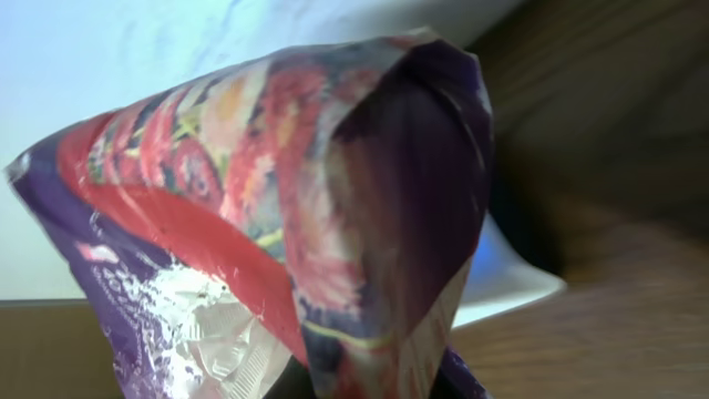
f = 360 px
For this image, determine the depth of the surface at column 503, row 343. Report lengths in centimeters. 18.8
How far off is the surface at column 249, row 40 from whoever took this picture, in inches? 8.3
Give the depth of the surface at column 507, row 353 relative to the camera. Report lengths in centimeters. 18.6
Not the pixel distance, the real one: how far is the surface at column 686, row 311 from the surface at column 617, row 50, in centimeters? 11.8
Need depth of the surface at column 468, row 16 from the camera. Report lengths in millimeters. 218
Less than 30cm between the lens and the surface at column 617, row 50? Yes
